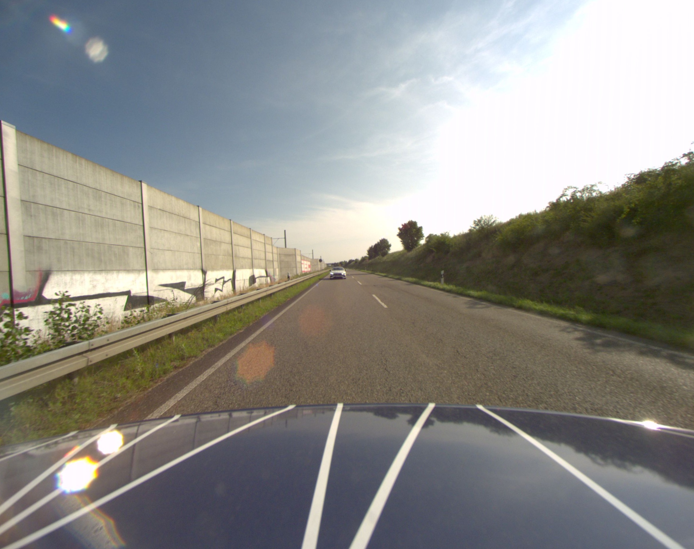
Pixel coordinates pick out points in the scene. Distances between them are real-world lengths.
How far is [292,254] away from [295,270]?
2.46 meters

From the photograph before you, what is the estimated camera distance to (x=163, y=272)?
1331 centimetres

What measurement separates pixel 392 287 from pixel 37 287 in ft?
50.4

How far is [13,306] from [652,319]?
1702 centimetres

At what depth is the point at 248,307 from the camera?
921 centimetres

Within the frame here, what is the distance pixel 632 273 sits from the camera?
922cm

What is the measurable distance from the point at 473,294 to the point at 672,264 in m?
5.69

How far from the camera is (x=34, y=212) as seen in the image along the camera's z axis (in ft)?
25.3

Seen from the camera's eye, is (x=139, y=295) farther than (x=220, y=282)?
No

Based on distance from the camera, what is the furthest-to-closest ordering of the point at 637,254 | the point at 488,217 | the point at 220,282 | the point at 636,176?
the point at 488,217, the point at 220,282, the point at 636,176, the point at 637,254

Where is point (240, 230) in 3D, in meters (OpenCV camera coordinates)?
(-9.61, -3.98, 23.92)

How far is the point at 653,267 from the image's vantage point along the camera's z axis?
875 cm

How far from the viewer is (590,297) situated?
938 centimetres

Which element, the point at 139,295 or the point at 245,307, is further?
the point at 139,295

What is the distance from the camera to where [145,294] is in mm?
11972

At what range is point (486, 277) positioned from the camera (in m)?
17.0

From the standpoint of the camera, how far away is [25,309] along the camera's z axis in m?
7.34

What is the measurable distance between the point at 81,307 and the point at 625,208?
2079 cm

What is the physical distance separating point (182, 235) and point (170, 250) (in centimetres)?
151

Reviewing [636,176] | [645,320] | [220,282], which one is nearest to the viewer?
[645,320]

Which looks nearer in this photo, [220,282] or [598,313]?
[598,313]

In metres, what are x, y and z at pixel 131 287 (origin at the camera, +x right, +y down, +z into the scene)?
(-9.12, 0.56, 11.21)

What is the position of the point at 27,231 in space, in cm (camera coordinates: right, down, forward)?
(-919, -124, 753)
